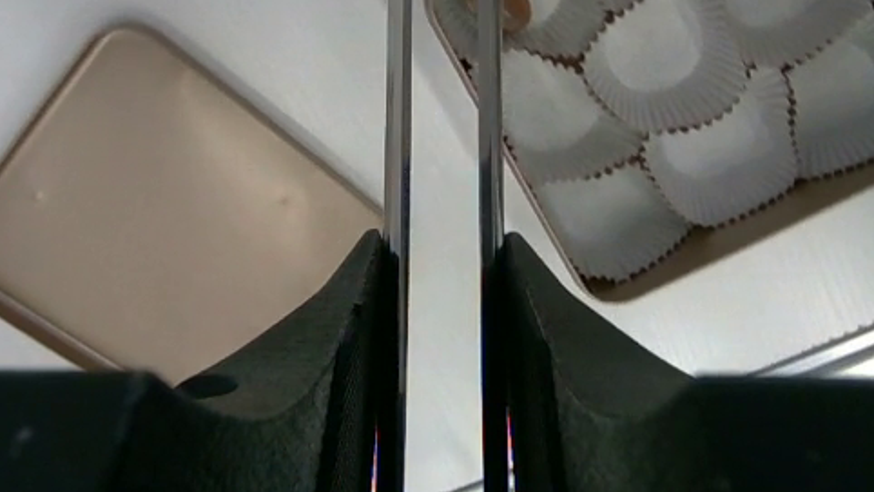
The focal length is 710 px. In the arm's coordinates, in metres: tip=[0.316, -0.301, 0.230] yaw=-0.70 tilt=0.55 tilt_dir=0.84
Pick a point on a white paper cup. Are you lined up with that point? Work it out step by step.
White paper cup: pixel (717, 173)
Spot straight below the gripper: (437, 57)
Offset right in the image ≈ 0.146 m
Offset up in the image ≈ -0.060 m
Image right, in the arm's axes = (cos(yaw), sin(yaw)) = (cos(-0.70), sin(-0.70)) = (0.765, -0.644)
Image up, in the arm's axes = (-sin(yaw), cos(yaw)) = (0.644, 0.765)
Move = offset right × image right + offset up × image up = 0.146 × (0.765, -0.644) + (-0.060) × (0.644, 0.765) = (0.073, -0.140) m
Goal = tip + move = (0.316, -0.301) + (0.073, -0.140) = (0.389, -0.441) m
Length of the move = √(0.073² + (-0.140)²) = 0.158 m
Lined up (within 0.02 m)? 0.158 ≥ 0.02, so no
